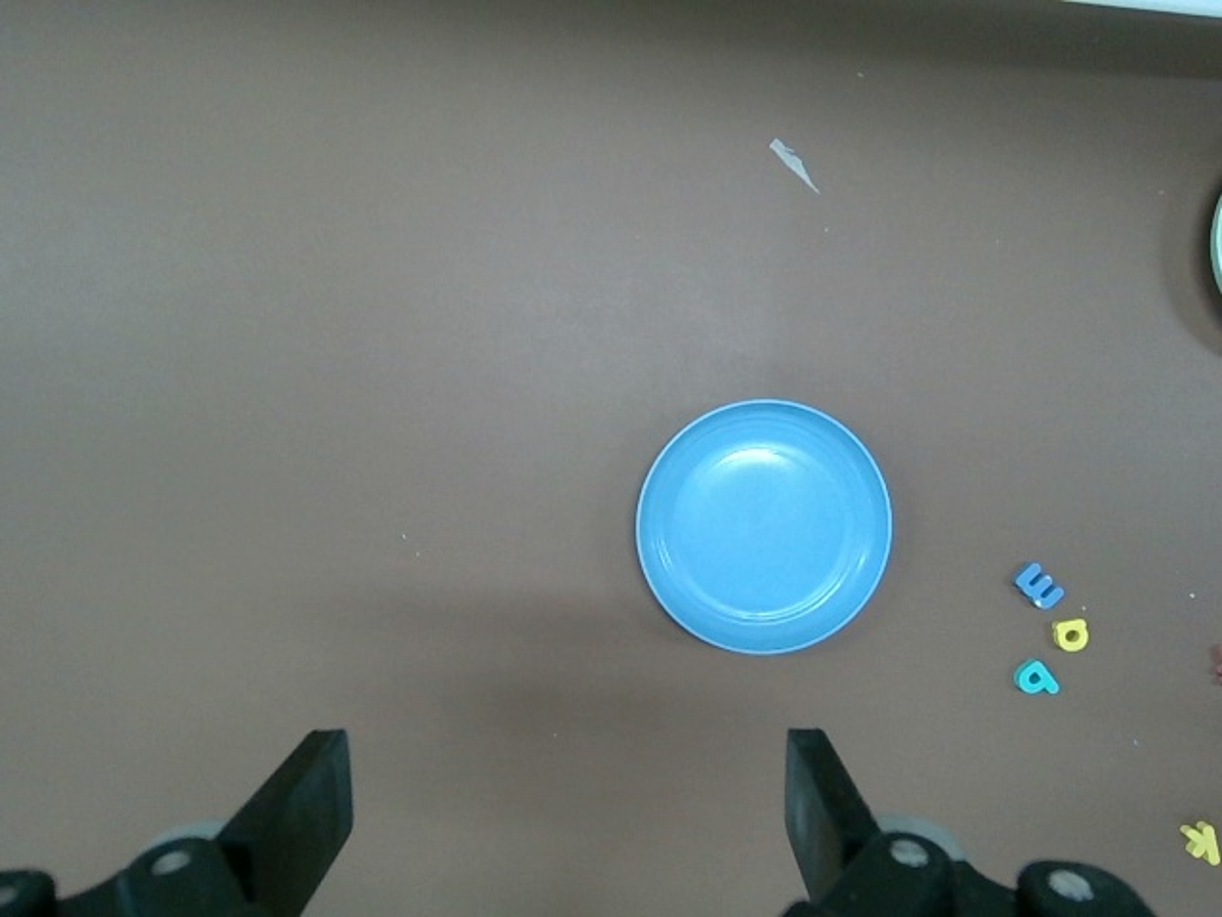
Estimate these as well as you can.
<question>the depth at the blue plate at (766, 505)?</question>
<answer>Looks like 58.6 centimetres.</answer>
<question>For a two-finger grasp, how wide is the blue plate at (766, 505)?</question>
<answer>19.6 centimetres or so.</answer>
